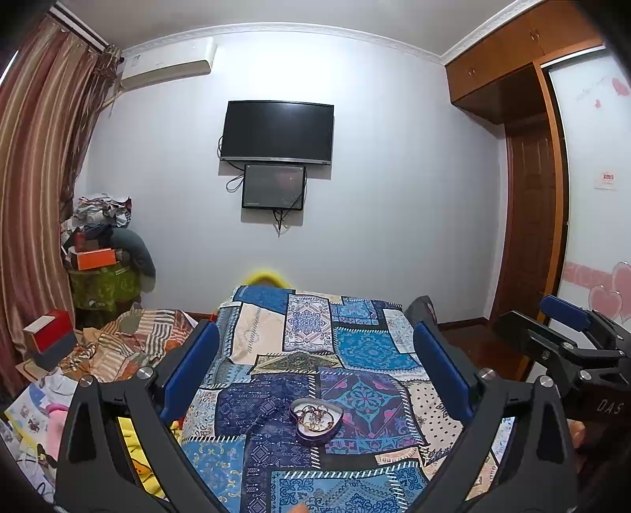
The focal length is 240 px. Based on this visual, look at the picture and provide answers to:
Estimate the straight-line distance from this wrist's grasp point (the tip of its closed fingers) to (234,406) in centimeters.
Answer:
40.4

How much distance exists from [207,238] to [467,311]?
2.34m

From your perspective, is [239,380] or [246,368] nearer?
[239,380]

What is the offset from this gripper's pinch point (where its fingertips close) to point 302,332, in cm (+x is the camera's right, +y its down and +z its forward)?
(-5.0, 24.1, 69.2)

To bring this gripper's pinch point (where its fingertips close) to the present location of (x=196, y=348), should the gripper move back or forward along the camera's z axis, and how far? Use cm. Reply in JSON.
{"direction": "back", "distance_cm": 3.7}

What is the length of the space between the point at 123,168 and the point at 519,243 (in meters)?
3.35

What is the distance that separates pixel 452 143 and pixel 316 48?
135.9 centimetres

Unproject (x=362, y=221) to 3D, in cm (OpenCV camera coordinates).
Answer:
(32.0, -23.0, 167.2)

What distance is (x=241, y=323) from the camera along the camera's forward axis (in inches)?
29.85

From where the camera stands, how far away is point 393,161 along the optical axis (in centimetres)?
162.6

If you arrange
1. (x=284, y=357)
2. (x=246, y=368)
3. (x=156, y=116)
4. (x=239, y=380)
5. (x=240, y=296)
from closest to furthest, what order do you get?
(x=239, y=380) → (x=246, y=368) → (x=284, y=357) → (x=240, y=296) → (x=156, y=116)

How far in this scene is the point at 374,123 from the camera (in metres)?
1.56

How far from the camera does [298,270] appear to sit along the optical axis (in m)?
1.68

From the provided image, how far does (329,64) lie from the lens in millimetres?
1433

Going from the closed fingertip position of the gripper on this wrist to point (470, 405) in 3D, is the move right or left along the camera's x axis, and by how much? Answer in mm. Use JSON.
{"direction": "right", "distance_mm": 69}

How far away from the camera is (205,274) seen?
5.230 feet

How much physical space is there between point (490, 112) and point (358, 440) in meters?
2.50

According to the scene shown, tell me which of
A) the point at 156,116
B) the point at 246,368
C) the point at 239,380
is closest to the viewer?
the point at 239,380

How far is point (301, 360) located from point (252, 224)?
1158mm

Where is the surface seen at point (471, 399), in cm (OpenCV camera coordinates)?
(7.0, 6.5, 7.8)

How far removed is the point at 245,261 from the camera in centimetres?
162.1

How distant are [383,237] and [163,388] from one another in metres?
1.74

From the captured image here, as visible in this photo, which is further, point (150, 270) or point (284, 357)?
point (150, 270)

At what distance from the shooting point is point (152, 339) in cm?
83.3

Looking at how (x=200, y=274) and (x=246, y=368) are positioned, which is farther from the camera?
(x=200, y=274)

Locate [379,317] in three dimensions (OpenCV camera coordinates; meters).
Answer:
(0.255, 0.259, 0.944)

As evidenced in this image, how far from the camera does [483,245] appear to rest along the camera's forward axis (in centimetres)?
185.3
